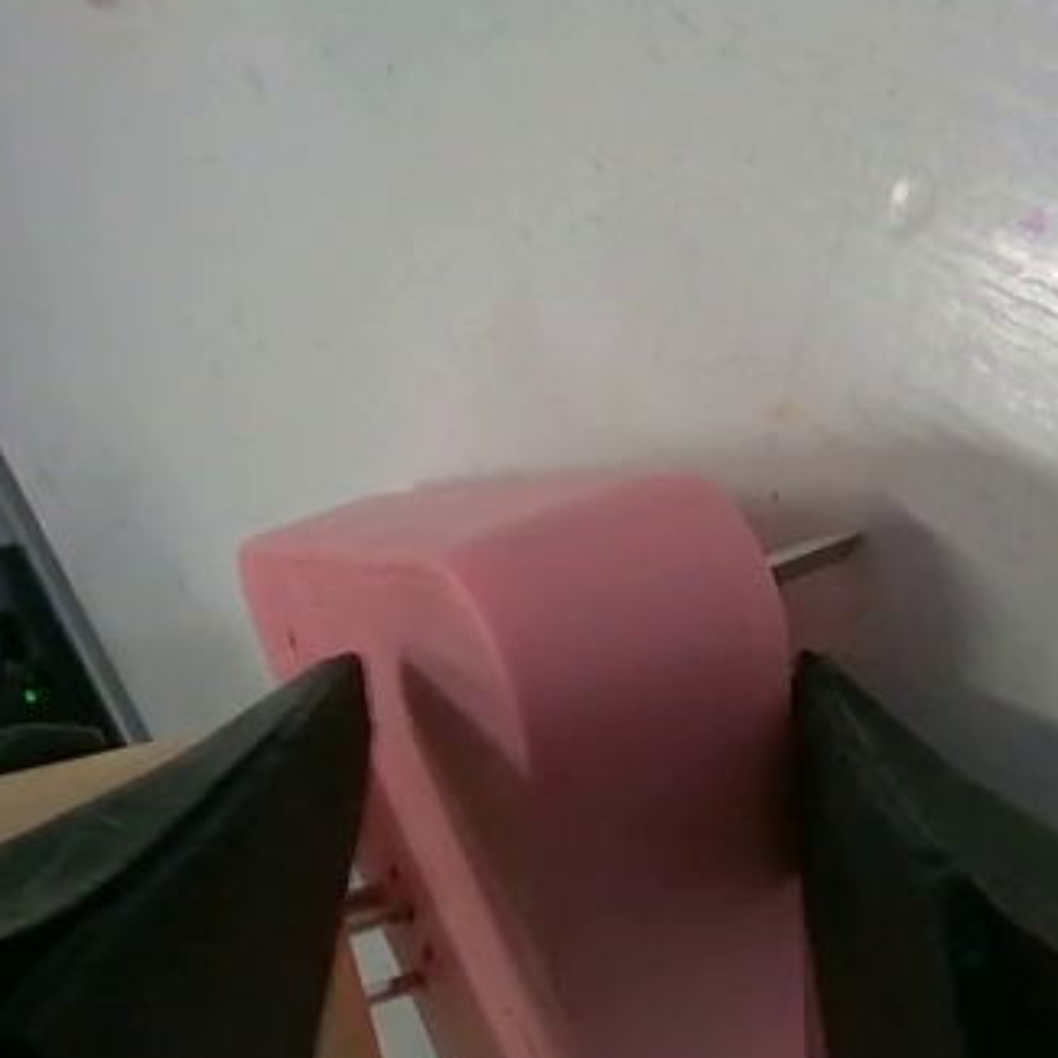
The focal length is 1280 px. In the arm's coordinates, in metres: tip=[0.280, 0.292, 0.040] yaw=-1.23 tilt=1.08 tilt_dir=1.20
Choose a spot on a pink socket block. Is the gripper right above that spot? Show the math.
Pink socket block: pixel (571, 639)
Spot straight below the gripper: (577, 687)
Offset right in the image ≈ 0.017 m
Offset up in the image ≈ 0.013 m
Image right, in the arm's axes = (cos(yaw), sin(yaw)) = (cos(-1.23), sin(-1.23)) = (0.334, -0.942)
Image up, in the arm's axes = (-sin(yaw), cos(yaw)) = (0.942, 0.334)
Move = offset right × image right + offset up × image up = 0.017 × (0.334, -0.942) + 0.013 × (0.942, 0.334) = (0.018, -0.012) m
Goal = tip + move = (0.280, 0.292) + (0.018, -0.012) = (0.298, 0.280) m
Length of the move = √(0.018² + (-0.012)²) = 0.022 m
Lined up (within 0.02 m)? 0.022 ≥ 0.02, so no
